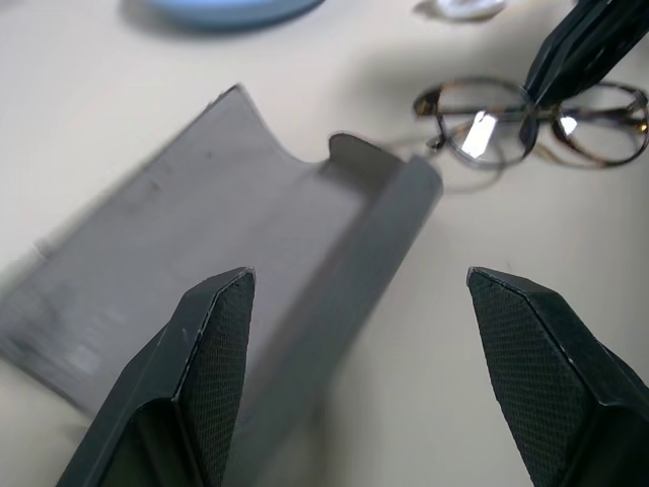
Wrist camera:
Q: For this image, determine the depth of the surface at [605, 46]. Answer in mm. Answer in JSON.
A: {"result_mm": 186}
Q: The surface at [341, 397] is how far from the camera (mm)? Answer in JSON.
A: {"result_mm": 140}
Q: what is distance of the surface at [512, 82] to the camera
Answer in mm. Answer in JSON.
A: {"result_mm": 237}
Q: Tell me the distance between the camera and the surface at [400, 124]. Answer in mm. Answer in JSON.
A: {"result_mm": 223}
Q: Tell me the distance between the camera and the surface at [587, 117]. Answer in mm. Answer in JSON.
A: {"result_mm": 214}
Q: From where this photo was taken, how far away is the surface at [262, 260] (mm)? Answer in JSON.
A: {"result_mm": 180}
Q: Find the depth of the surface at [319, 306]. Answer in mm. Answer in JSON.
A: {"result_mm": 161}
